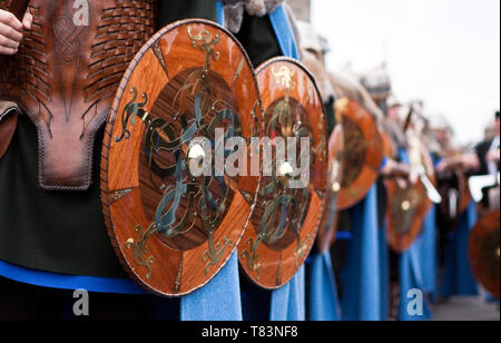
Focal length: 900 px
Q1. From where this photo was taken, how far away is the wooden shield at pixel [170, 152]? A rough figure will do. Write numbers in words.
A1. Seven feet.

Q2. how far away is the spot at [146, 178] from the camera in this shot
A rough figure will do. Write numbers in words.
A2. Seven feet.

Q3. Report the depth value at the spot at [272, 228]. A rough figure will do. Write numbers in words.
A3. Eight feet.

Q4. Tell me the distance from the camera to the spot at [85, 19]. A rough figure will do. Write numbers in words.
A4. Seven feet.

